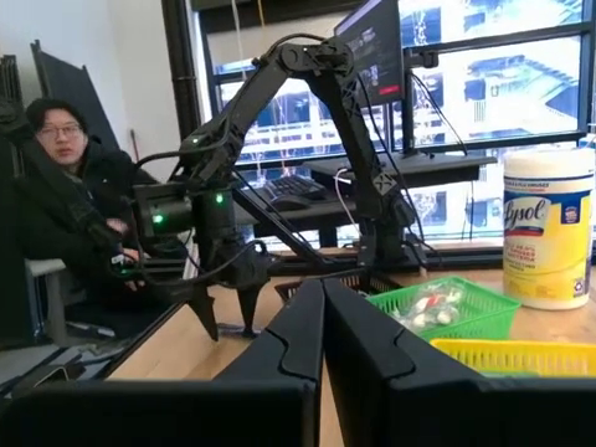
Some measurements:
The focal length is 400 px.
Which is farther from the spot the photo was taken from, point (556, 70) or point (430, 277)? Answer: Point (556, 70)
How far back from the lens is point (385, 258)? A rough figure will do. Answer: Approximately 750mm
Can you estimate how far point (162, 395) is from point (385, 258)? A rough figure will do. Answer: Approximately 738mm
